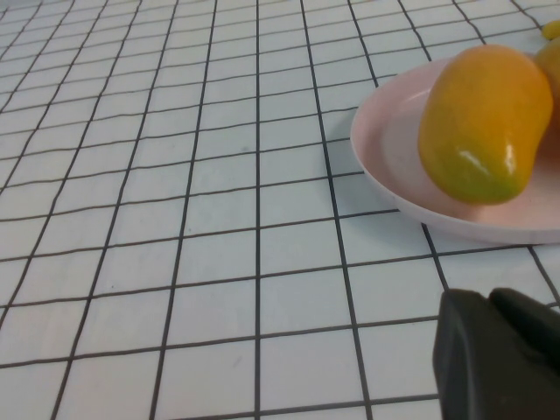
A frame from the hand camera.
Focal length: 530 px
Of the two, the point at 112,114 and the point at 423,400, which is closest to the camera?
The point at 423,400
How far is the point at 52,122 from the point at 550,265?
40.4 cm
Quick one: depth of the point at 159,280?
29.9 cm
